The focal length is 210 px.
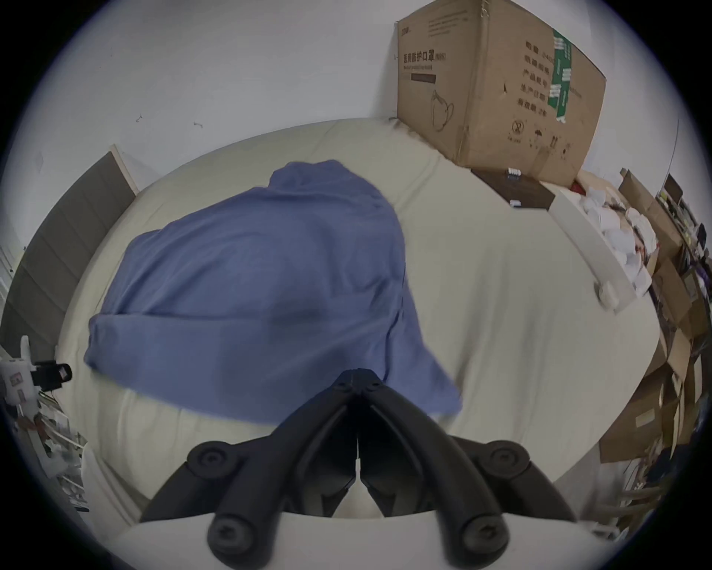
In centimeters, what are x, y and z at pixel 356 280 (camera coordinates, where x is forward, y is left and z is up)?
(22.3, -0.1, 0.5)

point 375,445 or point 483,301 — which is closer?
point 375,445

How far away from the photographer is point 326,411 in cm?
7.1

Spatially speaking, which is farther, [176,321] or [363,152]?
[363,152]

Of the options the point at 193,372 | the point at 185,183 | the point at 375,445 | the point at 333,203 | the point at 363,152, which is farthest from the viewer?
the point at 185,183

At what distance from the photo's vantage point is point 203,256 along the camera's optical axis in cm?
26.5

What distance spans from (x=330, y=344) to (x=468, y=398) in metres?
0.138

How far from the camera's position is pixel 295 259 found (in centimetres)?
25.0

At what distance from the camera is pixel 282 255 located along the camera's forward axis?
0.255m

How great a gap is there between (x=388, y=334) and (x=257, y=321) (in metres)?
0.134

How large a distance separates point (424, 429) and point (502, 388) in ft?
0.535

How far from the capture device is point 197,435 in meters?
0.140

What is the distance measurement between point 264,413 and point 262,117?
1.069 m

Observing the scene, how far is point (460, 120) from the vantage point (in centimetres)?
35.7

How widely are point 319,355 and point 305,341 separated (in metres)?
0.020

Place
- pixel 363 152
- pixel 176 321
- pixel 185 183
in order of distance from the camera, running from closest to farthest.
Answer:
pixel 176 321, pixel 363 152, pixel 185 183

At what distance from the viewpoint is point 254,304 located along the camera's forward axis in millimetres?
216

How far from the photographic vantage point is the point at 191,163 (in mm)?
679

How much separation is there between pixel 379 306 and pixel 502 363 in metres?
0.143

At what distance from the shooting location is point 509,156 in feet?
1.262

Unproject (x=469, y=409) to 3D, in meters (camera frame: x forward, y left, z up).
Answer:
(0.151, -0.103, -0.112)

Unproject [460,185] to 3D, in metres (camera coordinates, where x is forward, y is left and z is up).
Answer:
(0.362, -0.212, 0.202)

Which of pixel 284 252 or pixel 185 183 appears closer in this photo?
pixel 284 252
